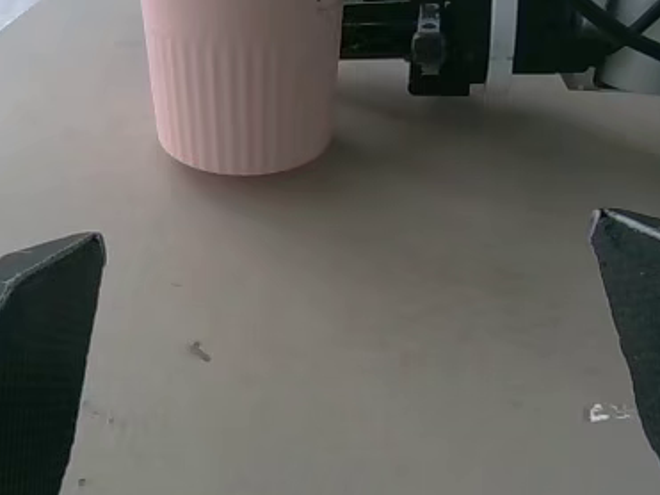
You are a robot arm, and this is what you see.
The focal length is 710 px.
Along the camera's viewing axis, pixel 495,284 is 10 inches out.
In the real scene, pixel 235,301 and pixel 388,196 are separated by 3 inches, point to point.
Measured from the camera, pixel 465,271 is 10 inches away.
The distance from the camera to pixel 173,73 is 10 inches.
